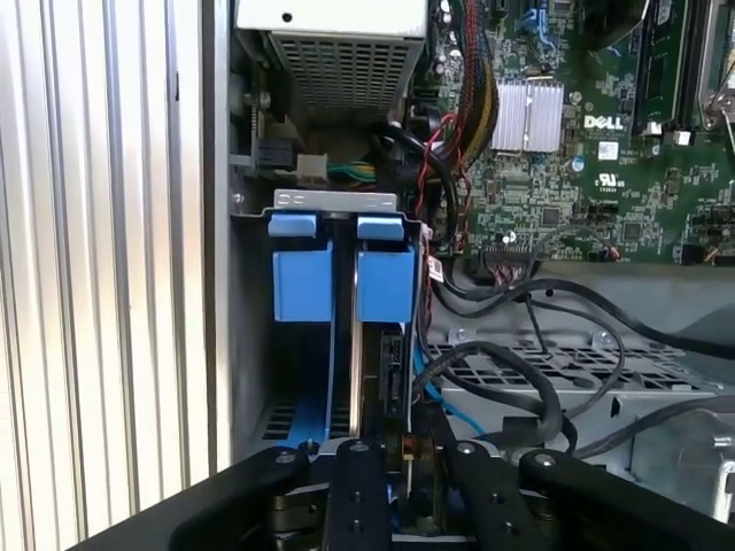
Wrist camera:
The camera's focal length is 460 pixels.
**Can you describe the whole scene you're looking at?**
I'm looking down into an open Dell desktop computer, with my black gripper fingers at the bottom of the view. There is a green circuit board on the right, a pair of blue plastic tabs near the middle, and many cables running through the case. A ridged, pale metallic surface lies along the left side.

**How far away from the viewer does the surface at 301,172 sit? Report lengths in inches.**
Approx. 8.2 inches.

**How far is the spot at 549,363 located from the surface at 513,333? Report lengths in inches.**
Approx. 2.0 inches.

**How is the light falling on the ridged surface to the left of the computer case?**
It is brightly lit, with strong pale highlights along the ridges.

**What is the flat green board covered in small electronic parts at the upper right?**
It is a computer motherboard.

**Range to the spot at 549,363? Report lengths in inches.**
Approx. 10.9 inches.

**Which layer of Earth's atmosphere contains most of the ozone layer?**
The stratosphere

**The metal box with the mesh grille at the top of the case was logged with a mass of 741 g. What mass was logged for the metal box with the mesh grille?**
Its logged mass is 741 g.

